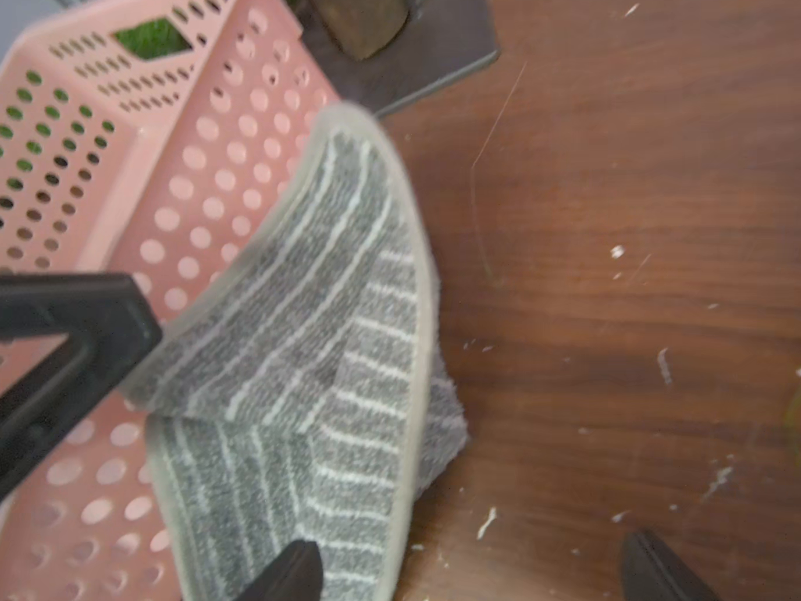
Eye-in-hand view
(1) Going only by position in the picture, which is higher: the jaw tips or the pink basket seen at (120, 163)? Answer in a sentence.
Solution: The pink basket seen at (120, 163) is higher in the picture.
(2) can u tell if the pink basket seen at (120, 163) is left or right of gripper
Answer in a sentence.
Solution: I'm going with left.
